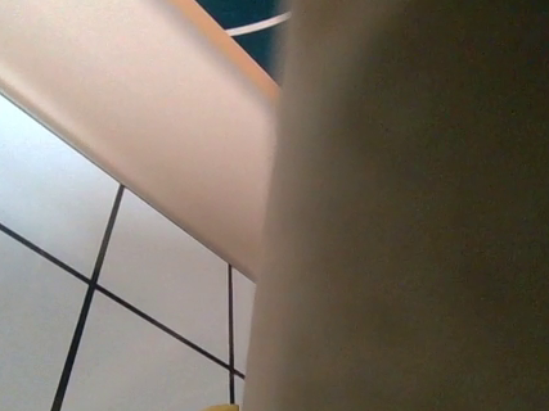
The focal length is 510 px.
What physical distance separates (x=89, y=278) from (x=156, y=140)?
13.5cm

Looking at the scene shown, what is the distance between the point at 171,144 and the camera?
14.27 inches

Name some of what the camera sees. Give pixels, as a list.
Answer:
- cardboard panel (445,254)

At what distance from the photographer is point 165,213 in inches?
15.11

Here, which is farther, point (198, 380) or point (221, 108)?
point (221, 108)

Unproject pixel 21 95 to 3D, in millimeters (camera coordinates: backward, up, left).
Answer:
(-323, 71, 165)

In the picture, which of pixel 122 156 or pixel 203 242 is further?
pixel 203 242

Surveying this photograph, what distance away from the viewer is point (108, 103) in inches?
13.48

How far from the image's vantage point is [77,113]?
342mm

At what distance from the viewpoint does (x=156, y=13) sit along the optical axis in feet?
1.040

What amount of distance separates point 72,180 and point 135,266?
6.4 cm

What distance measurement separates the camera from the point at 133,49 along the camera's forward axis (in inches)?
12.84

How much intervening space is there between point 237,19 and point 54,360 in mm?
227

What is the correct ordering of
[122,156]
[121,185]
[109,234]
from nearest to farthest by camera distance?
[109,234]
[121,185]
[122,156]

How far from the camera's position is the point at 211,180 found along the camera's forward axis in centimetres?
38.0

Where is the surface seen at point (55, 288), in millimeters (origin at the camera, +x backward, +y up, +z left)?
(-232, -39, 104)

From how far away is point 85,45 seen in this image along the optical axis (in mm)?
321

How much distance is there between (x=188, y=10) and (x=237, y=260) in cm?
18.8
